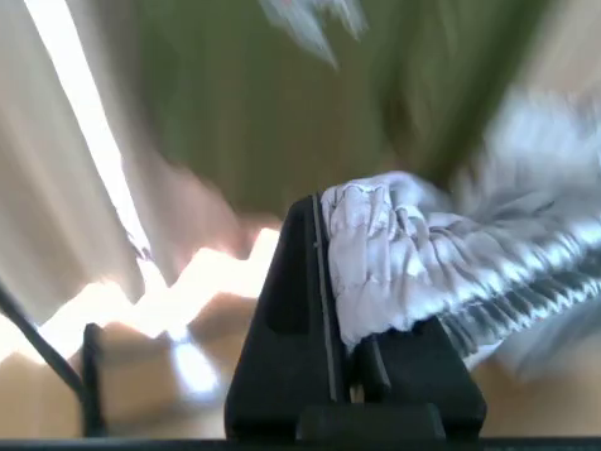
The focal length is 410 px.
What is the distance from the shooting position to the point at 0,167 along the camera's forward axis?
632 mm

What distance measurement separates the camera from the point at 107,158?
636 millimetres

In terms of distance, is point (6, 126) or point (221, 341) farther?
point (221, 341)

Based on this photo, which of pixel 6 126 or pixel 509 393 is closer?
pixel 6 126

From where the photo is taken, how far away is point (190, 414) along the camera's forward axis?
844mm

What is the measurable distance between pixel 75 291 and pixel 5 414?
0.276 m

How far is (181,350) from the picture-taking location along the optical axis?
3.052ft

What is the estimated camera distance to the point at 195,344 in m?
0.940

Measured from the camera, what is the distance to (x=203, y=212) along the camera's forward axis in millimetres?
850

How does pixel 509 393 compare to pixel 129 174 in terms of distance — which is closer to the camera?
pixel 129 174

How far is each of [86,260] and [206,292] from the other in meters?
0.284

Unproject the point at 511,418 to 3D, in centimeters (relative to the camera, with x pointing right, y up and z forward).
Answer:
(46.3, -42.3, 90.0)

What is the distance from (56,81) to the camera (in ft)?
1.741

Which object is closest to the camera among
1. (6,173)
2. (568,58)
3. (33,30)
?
(33,30)

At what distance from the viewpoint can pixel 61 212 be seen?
74.1 centimetres

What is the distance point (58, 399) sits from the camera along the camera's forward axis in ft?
2.813

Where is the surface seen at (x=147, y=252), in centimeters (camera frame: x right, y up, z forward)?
(-30.0, -5.2, 80.8)

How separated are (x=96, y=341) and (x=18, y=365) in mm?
169

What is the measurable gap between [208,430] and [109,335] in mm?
320

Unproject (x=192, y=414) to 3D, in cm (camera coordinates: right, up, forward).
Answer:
(-22.1, -38.8, 84.4)

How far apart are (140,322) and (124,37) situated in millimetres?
651

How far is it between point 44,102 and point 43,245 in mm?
323

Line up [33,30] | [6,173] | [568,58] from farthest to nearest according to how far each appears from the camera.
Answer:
[568,58]
[6,173]
[33,30]
